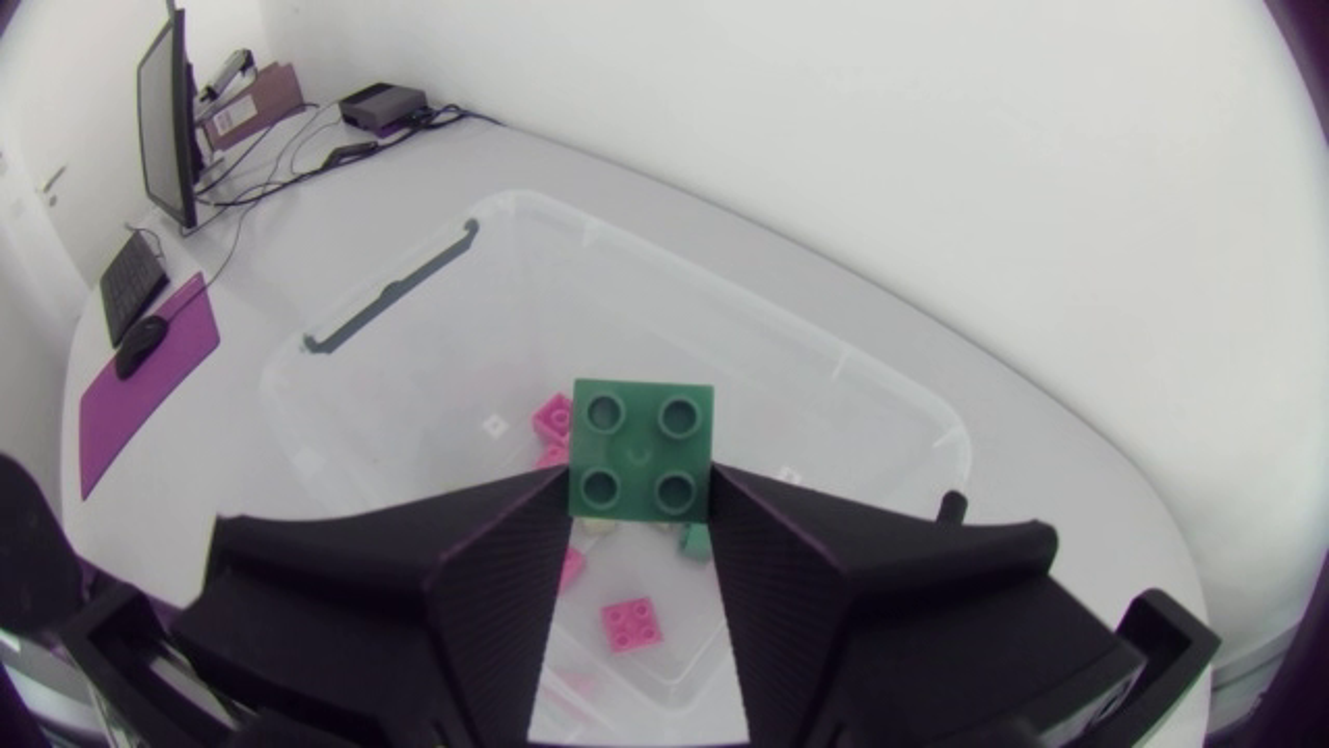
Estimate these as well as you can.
- the green square brick seen at [638, 460] physical width: 1.2 in.
- greater camera distance (the green square brick seen at [638, 460], the magenta brick seen at [630, 616]): The magenta brick.
- Euclidean the magenta brick seen at [630, 616]–the green square brick seen at [638, 460]: 8.2 in.
